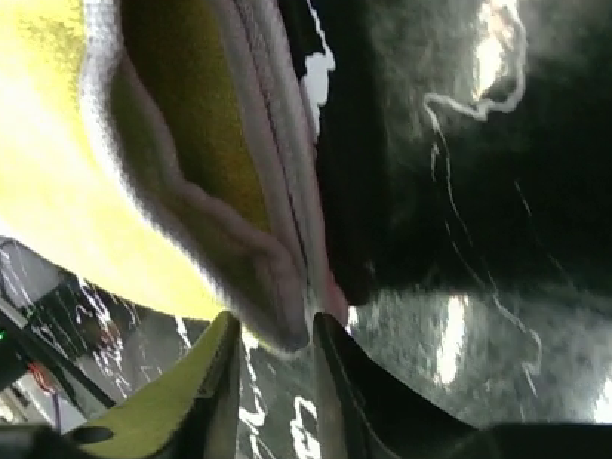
How far from the tips of my gripper is the towel near [74, 70]? Answer: 7.6 cm.
